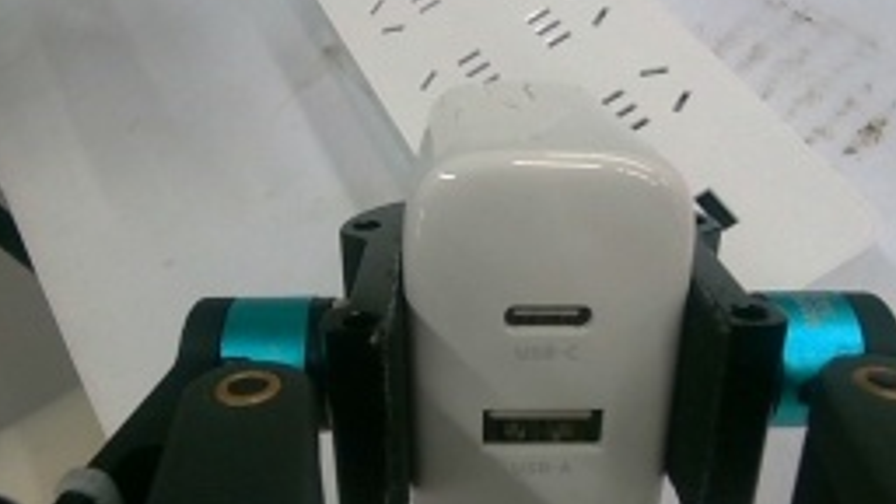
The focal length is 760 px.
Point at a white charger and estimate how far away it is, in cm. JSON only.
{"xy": [547, 362], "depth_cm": 9.1}
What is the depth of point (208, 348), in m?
0.09
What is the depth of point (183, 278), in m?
0.27
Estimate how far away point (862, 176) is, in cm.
21.7
